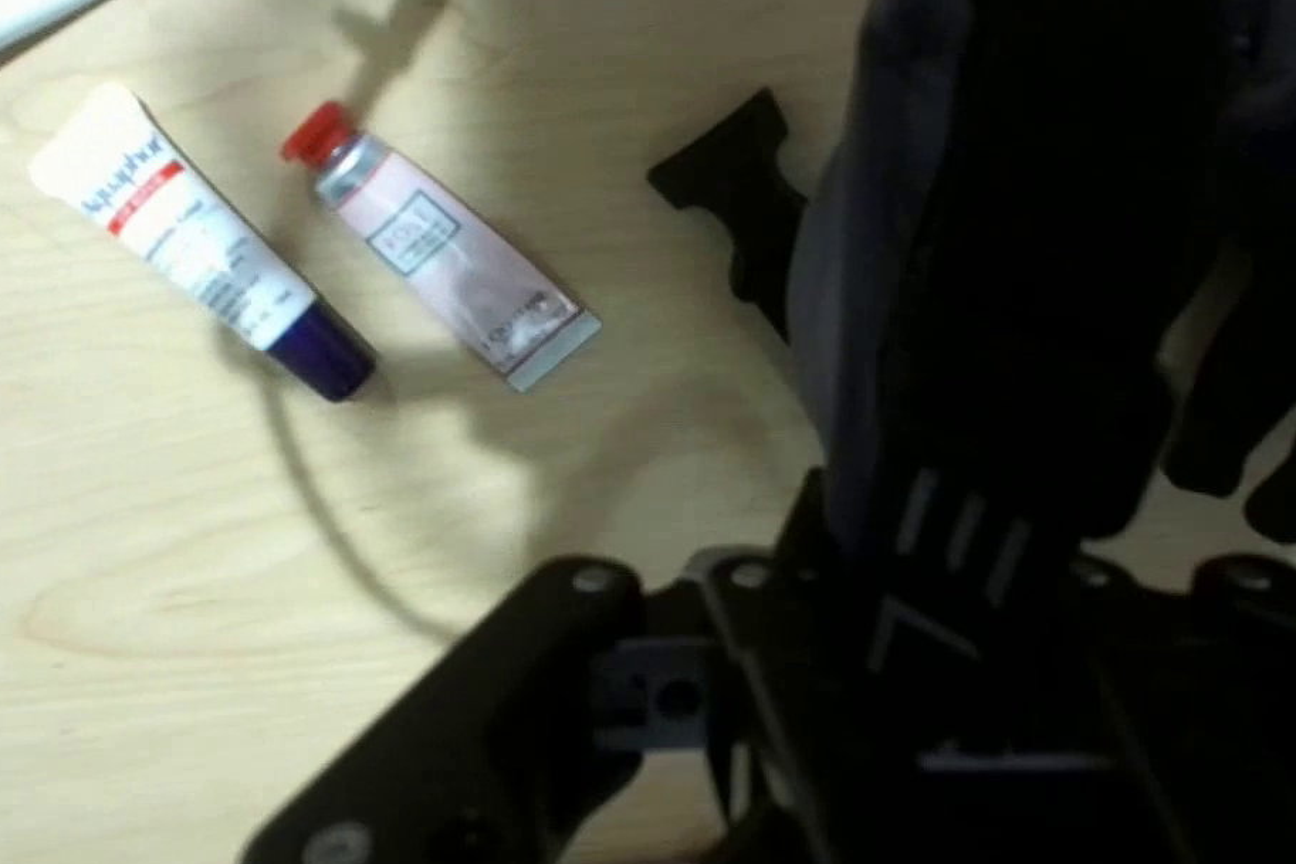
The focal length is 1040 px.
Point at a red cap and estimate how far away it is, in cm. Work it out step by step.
Location: (327, 129)
Edges: (294, 159), (347, 112)
Apparent size = √((347 - 294)² + (159 - 112)²) = 71 px
Actual size ≈ 1.7 cm
Distance = focal length · actual size / apparent size = 1040 · 1.7 / 71 = 24.9 cm
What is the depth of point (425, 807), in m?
0.088
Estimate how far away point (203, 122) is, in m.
0.239
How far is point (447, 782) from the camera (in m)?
0.091
